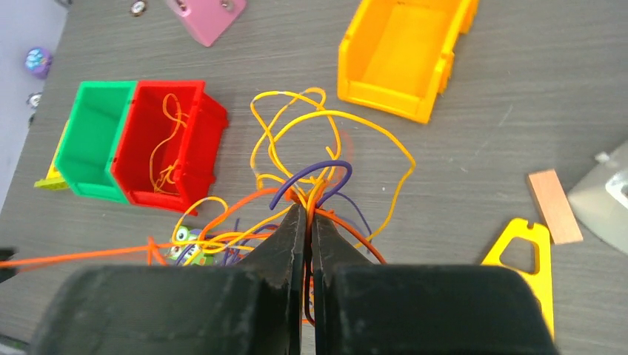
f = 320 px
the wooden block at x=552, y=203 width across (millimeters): 28
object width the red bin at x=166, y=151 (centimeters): 13.2
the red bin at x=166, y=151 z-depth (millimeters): 518
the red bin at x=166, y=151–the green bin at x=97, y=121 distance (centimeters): 13.3
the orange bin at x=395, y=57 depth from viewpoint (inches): 17.1
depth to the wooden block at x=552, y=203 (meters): 0.327
